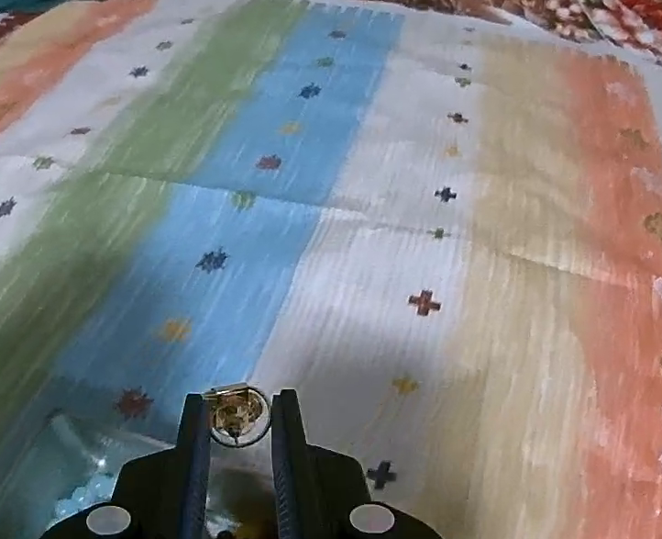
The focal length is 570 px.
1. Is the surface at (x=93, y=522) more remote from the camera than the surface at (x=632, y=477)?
No
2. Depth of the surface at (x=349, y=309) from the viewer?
About 34.5 cm
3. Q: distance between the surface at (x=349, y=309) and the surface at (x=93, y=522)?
About 27.7 cm
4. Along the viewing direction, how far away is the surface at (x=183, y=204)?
About 41.1 cm
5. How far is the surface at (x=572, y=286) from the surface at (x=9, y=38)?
About 74.1 cm
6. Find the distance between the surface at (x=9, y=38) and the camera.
About 64.0 cm
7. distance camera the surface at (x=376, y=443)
About 28.6 cm
